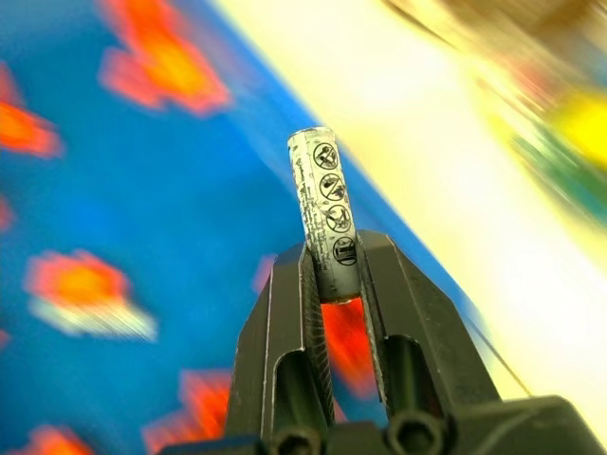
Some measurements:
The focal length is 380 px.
Checking: how far is the surface at (341, 262) from my camera right now?
Answer: About 9.7 cm.
Camera-to-silver-grey battery located at (322, 204) range?
Answer: About 10.0 cm.
Which is closer to where the photo was taken from, the surface at (236, 241) or the surface at (427, 28)?
Answer: The surface at (236, 241).
Now find how far the silver-grey battery located at (322, 204) is from the surface at (468, 44).
Answer: About 29.7 cm.
How far does the surface at (468, 44) lie from the point of view of this shot?
Answer: About 31.6 cm.
Are the camera and the surface at (96, 291) separated by more than 10 cm?
Answer: Yes.
From the viewpoint of this shot, is the surface at (152, 81) under 40 cm away?
Answer: Yes.
